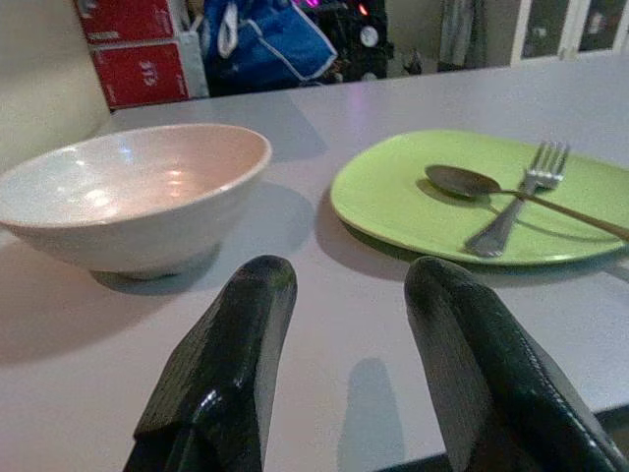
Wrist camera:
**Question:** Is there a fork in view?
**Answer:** Yes, there is a metal fork on the right.

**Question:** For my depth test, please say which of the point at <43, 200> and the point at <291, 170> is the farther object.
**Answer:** The point at <291, 170>

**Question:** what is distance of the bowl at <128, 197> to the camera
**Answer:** 296 millimeters

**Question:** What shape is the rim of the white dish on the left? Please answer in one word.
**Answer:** Round

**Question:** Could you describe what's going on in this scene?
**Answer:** A pale tabletop is seen from close up, with two dark gripper fingers reaching in from the bottom. A white bowl sits on the left and a green plate holding cutlery is on the right. Red boxes and a blue bag are among the things in the background.

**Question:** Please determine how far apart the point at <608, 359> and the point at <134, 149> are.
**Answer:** 327 millimeters

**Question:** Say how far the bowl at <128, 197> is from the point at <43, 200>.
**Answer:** 55 millimeters

